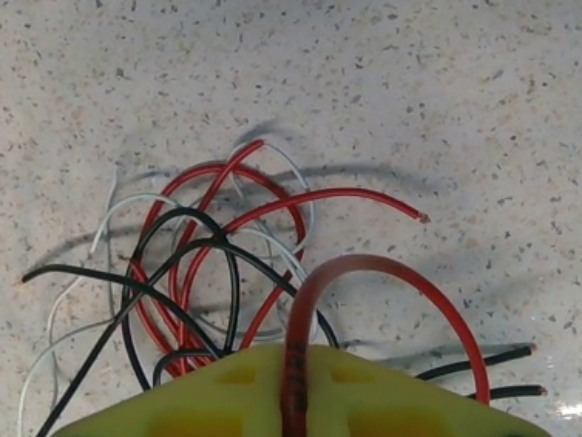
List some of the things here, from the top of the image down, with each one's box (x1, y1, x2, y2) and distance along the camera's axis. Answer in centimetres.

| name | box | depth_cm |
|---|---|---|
| black wire | [131, 207, 241, 354] | 24.1 |
| black wire | [415, 344, 534, 381] | 22.3 |
| black wire | [468, 384, 548, 400] | 22.4 |

